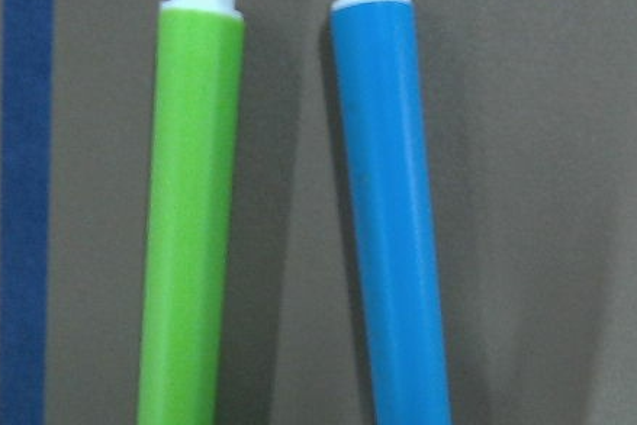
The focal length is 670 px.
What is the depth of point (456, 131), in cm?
13.8
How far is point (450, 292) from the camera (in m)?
0.143
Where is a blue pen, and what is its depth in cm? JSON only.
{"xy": [373, 12], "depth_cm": 12.2}
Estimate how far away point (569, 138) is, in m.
0.139
